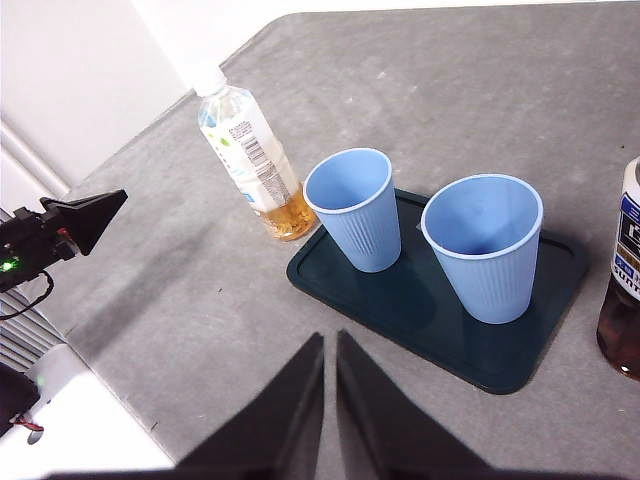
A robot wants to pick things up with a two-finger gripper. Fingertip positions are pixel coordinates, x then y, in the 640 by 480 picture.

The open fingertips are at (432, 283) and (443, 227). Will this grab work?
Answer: No

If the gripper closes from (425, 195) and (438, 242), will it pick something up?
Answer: No

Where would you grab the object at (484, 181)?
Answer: [[421, 257], [549, 256]]

